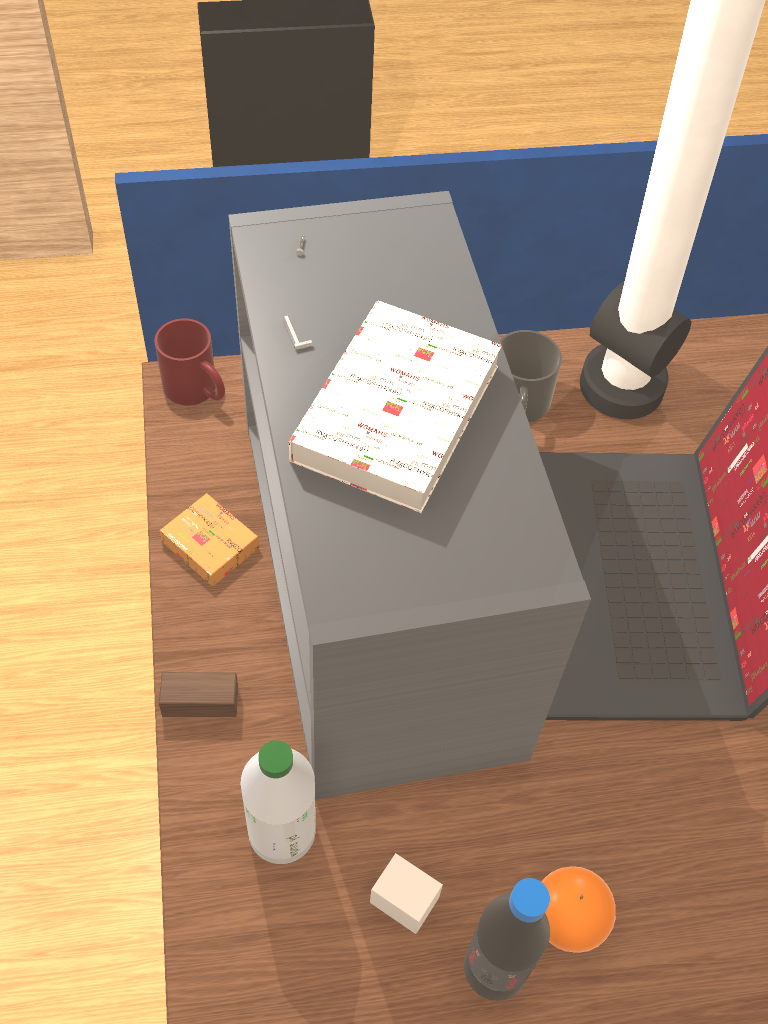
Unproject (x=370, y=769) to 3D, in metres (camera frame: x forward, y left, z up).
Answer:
(1.166, 0.013, -0.254)

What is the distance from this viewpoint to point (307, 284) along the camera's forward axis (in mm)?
1140

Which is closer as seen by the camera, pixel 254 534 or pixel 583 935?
pixel 583 935

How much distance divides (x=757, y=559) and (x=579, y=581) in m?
0.392

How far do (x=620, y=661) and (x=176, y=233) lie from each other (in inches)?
31.84

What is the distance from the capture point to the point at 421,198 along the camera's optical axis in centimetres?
121.4

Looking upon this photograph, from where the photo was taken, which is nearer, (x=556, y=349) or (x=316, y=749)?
(x=316, y=749)

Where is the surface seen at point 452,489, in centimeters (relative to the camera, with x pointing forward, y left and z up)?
(101.3, -5.9, 1.9)

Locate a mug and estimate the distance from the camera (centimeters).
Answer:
[533,363], 151.0 centimeters

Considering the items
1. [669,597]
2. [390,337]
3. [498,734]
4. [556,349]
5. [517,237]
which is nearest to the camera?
[390,337]

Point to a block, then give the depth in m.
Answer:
(405,893), 1.112 m

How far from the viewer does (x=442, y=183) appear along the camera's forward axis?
157.2 centimetres

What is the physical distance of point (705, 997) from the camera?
111.3 centimetres

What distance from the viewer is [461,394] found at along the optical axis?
1.033 m

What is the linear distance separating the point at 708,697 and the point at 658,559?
17.6cm

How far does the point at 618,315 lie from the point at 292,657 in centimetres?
55.9

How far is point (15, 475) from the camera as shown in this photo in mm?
2494

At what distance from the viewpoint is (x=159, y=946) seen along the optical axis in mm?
1975

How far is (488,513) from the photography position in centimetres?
100.0
